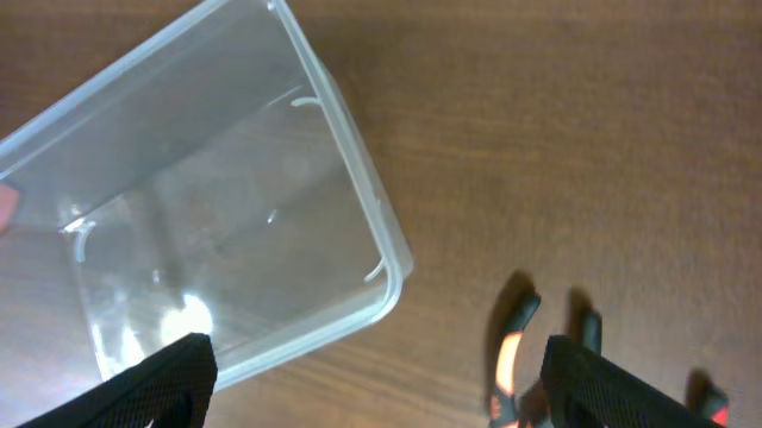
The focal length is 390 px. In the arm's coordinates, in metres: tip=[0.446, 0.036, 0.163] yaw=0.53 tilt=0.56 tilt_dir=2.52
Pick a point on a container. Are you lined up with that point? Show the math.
Container: pixel (205, 224)
Where the gripper would land: (441, 284)
Error right in the picture ≈ -0.192 m
Error up in the picture ≈ 0.043 m
Picture right, in the arm's axes = (cos(yaw), sin(yaw)) = (cos(0.53), sin(0.53)) = (0.863, 0.506)
Picture up, in the arm's axes = (-sin(yaw), cos(yaw)) = (-0.506, 0.863)
Move = error right × picture right + error up × picture up = -0.192 × (0.863, 0.506) + 0.043 × (-0.506, 0.863) = (-0.187, -0.060) m
Target = tip + move = (0.446, 0.036) + (-0.187, -0.060) = (0.259, -0.024) m
Distance to move = √((-0.187)² + (-0.060)²) = 0.196 m
Lined up (within 0.02 m)? 0.196 ≥ 0.02, so no
